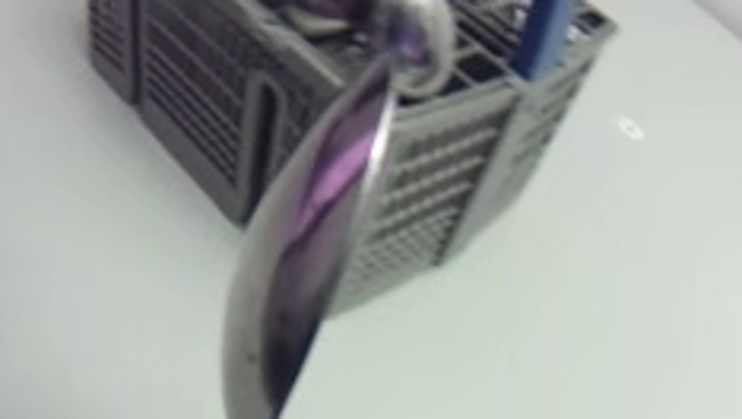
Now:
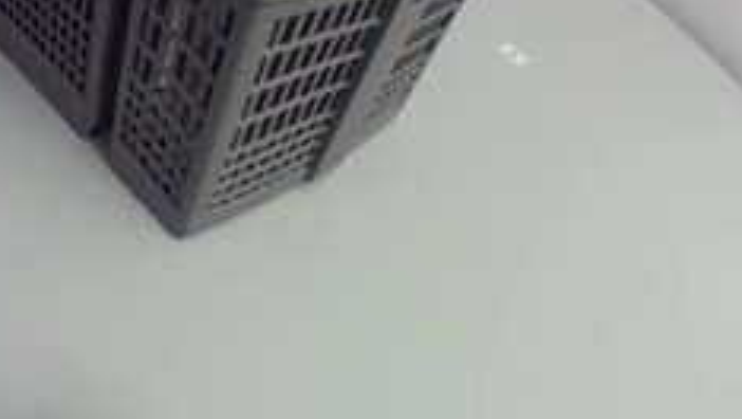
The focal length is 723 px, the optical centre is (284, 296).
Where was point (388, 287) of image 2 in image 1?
[505, 364]
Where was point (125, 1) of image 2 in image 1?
[269, 114]
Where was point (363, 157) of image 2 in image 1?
[488, 239]
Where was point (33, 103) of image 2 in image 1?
[185, 188]
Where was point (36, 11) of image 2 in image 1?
[187, 108]
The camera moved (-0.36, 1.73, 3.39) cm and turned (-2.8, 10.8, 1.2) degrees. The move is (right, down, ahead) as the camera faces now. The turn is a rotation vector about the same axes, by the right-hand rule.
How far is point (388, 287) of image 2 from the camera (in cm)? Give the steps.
Match in image 1: (505, 364)
Lens distortion: too large to triangulate
Estimated depth ≈ 29.3 cm
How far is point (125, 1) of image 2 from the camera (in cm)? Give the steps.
Match in image 1: (269, 114)
Lens distortion: too large to triangulate
Estimated depth ≈ 23.0 cm
